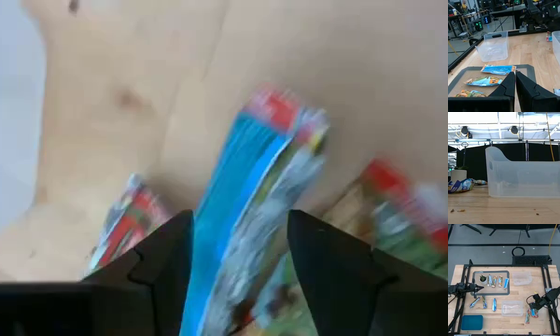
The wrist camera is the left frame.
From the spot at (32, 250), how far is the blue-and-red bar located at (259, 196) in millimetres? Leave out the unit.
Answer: 178
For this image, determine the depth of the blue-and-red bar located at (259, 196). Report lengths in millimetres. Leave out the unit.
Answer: 117
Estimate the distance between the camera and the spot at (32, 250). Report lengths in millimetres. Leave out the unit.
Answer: 205
